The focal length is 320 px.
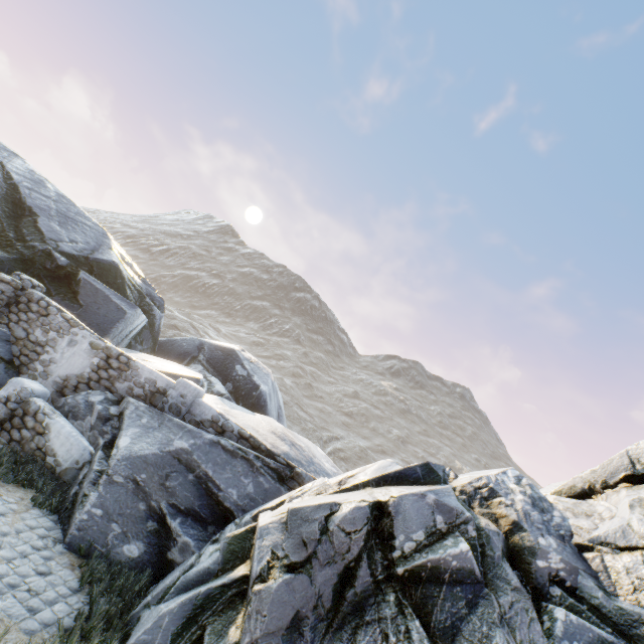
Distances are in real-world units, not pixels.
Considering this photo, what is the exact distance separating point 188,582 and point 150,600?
77cm

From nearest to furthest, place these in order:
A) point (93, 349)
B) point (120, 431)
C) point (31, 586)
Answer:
1. point (31, 586)
2. point (120, 431)
3. point (93, 349)

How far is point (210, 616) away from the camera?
4.32 meters

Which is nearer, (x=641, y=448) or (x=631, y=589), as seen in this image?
(x=631, y=589)

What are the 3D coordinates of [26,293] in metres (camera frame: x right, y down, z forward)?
(-8.93, -0.87, 9.73)

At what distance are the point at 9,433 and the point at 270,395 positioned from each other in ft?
38.7

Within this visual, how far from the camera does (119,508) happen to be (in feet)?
20.5

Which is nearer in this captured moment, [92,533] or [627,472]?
[627,472]

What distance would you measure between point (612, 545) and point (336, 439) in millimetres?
39071

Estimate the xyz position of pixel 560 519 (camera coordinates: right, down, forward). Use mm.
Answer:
(3598, 2977, 4848)

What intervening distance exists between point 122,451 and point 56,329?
505 centimetres

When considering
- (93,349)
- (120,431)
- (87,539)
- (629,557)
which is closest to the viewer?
(629,557)

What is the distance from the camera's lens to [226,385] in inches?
708

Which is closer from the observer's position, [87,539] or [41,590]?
[41,590]

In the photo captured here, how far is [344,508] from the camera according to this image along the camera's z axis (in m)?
4.54

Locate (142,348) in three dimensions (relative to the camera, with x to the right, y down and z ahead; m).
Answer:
(-9.65, 1.43, 17.30)

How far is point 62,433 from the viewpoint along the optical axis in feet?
24.9

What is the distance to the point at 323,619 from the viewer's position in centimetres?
374

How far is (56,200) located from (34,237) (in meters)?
3.43

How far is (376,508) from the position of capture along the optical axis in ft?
15.2

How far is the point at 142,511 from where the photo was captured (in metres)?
6.38

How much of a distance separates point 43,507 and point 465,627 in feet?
24.2

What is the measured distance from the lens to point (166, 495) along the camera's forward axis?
6621 millimetres
